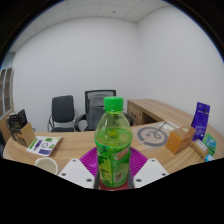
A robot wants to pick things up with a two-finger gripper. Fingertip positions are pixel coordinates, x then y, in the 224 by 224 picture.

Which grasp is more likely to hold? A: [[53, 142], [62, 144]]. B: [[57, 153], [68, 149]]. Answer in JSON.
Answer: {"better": "A", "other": "misses"}

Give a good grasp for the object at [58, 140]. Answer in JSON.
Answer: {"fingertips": [[53, 143], [61, 144]]}

